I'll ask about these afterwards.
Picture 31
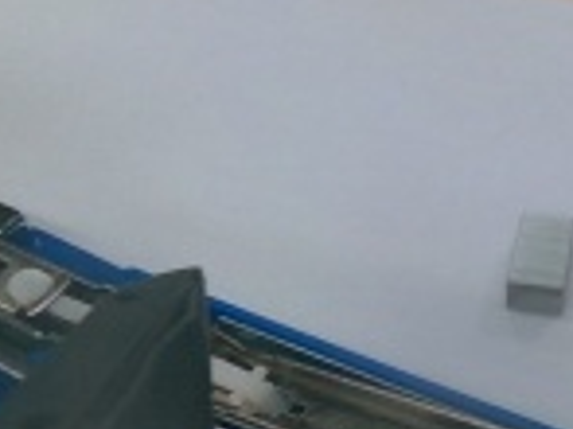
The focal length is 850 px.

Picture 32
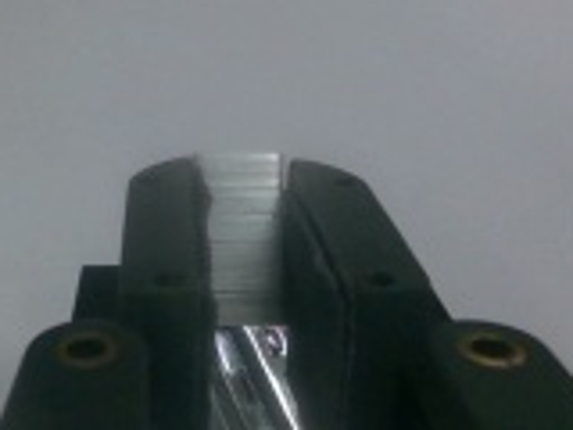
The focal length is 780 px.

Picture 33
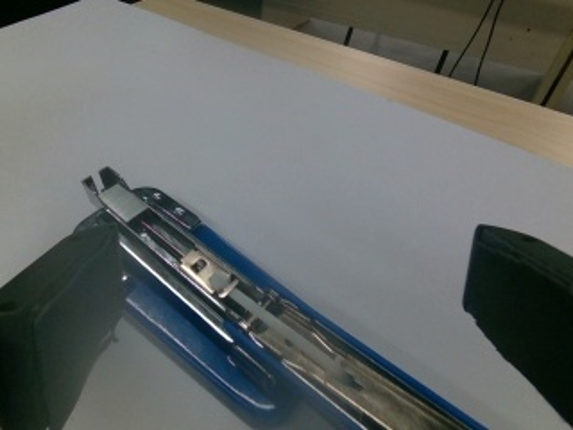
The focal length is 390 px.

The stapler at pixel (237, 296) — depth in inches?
About 5.6 inches.

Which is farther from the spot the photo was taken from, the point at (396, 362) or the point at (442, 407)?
The point at (396, 362).

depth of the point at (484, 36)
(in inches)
About 46.5 inches.

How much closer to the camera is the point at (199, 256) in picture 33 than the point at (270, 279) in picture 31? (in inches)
1.9 inches.

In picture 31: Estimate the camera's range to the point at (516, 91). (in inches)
About 9.7 inches.

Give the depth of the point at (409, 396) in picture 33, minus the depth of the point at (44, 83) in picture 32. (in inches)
-3.4 inches.

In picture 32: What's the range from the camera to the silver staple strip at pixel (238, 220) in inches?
About 3.9 inches.

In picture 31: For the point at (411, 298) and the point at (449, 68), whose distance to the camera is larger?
The point at (449, 68).

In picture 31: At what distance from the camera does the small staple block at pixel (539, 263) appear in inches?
About 7.1 inches.

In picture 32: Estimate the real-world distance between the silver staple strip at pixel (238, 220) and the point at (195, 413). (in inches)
About 1.2 inches.

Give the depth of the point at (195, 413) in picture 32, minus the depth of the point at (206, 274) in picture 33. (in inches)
-2.9 inches.

